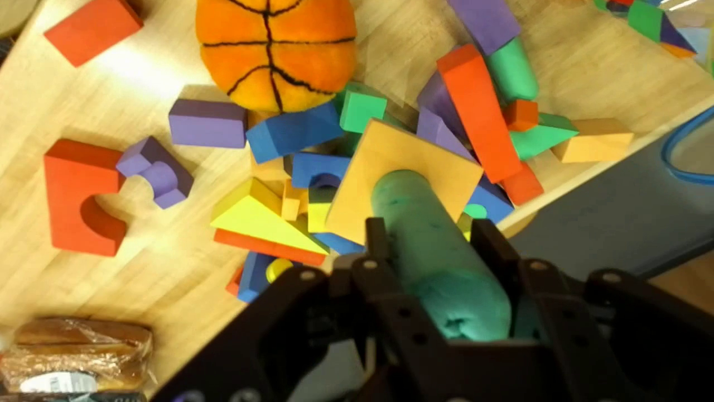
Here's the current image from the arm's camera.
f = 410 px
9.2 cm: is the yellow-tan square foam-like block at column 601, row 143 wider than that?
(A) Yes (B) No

B

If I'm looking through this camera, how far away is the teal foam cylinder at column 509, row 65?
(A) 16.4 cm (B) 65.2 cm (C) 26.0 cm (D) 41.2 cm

D

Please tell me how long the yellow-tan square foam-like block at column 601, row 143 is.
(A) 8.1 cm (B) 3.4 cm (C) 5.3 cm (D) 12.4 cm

A

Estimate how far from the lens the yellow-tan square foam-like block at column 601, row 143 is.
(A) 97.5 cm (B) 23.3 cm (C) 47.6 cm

C

